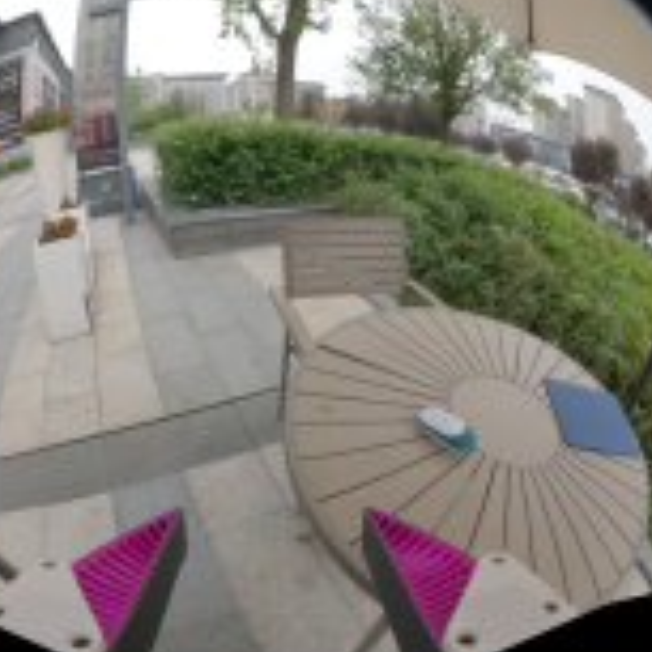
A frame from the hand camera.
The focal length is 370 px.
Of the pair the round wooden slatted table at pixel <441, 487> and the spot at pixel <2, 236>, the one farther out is the spot at pixel <2, 236>.
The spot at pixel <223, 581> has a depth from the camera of 0.97 m.
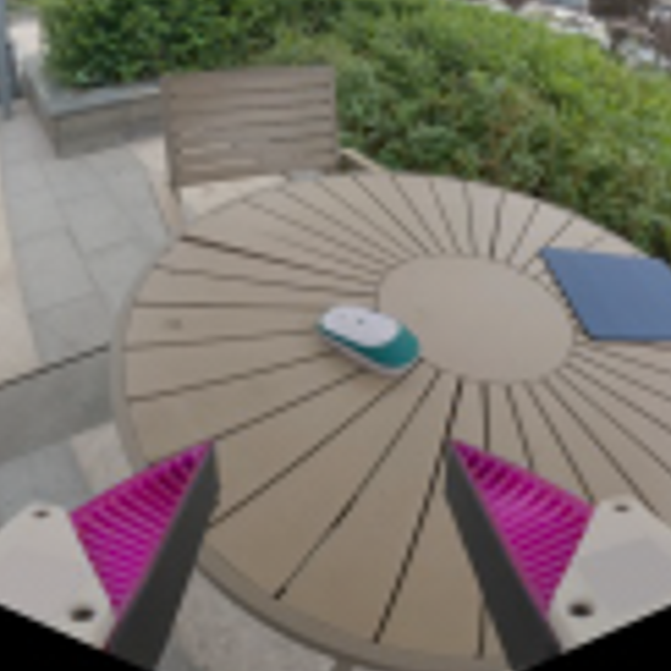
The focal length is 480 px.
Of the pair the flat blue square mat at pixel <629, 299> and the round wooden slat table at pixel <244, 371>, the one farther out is the flat blue square mat.
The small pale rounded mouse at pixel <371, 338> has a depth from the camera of 0.46 m.
